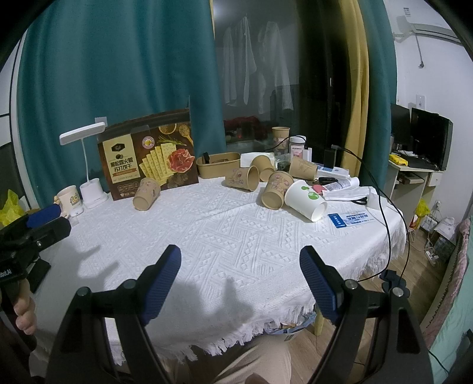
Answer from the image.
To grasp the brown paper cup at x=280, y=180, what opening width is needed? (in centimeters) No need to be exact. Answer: ~5 cm
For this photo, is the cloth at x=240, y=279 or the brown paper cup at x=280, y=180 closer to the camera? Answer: the cloth
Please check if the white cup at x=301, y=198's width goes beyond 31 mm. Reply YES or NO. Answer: YES
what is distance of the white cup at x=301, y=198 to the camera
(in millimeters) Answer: ~376 mm
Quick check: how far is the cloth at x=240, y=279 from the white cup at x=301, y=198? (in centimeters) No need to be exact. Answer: ~21 cm
